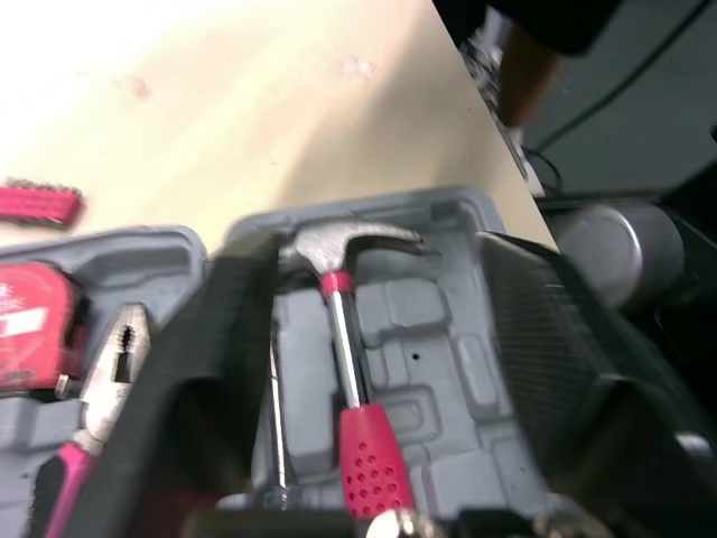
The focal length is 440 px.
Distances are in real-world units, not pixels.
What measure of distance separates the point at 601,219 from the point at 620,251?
31 millimetres

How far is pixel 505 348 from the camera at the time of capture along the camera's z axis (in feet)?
0.279

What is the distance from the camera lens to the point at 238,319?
0.215 ft

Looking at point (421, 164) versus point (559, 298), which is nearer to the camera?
point (559, 298)

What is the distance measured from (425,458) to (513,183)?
15.3 centimetres

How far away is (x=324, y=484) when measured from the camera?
15.0cm

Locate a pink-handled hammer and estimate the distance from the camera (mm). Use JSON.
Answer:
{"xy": [348, 337], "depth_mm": 172}

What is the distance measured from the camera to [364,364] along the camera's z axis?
170mm

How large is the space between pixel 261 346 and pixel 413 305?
0.377 feet

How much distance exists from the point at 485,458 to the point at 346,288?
3.24 inches

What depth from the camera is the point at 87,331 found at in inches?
7.37

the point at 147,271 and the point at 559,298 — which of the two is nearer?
the point at 559,298

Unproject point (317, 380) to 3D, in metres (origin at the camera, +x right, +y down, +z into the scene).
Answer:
(-0.016, 0.043, 0.169)

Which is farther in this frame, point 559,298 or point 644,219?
point 644,219

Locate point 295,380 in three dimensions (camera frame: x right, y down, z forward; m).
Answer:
(-0.025, 0.042, 0.167)

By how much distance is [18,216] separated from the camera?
228 mm

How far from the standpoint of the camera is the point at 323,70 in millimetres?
314

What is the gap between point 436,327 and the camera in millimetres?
180
